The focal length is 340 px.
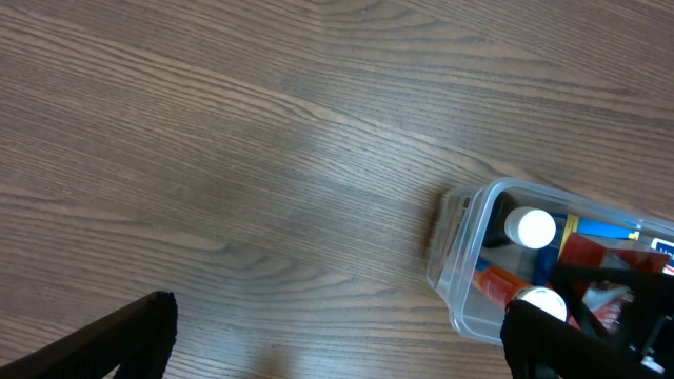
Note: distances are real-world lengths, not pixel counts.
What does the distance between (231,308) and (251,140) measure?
0.17m

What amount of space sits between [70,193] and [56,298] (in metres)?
0.10

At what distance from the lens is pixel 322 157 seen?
349 millimetres

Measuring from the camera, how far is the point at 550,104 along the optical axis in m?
0.37

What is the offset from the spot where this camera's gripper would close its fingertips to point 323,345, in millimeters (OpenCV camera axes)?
(-15, 130, 265)

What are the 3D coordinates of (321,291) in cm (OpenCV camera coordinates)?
(-1.8, 10.5, 35.7)

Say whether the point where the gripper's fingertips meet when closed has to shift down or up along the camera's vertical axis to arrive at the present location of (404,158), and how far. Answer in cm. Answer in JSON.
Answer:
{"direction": "up", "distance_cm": 6.7}

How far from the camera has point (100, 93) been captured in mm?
324

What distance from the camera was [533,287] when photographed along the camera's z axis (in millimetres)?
234

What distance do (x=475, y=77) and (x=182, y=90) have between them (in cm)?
29.8

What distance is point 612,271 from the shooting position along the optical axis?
217mm

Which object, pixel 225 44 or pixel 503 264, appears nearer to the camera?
pixel 225 44

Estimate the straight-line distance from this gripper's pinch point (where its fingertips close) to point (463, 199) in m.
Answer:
0.25

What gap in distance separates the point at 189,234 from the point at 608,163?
46.0 centimetres

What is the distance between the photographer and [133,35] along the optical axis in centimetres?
32.4

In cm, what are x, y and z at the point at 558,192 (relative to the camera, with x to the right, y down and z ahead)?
(17.5, 0.1, 27.0)

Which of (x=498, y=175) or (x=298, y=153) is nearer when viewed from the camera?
(x=298, y=153)

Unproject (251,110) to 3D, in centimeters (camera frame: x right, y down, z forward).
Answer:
(-8.7, -8.0, 33.9)

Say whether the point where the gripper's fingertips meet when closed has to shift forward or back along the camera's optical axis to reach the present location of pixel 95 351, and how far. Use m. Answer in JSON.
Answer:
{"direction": "back", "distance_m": 0.031}

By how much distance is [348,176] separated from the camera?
0.35 metres

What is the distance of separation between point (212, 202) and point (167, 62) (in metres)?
0.14

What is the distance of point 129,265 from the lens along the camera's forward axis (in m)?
0.34

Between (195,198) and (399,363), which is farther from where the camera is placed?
(399,363)

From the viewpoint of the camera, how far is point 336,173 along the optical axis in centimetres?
35.1

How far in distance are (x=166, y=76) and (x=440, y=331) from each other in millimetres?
386
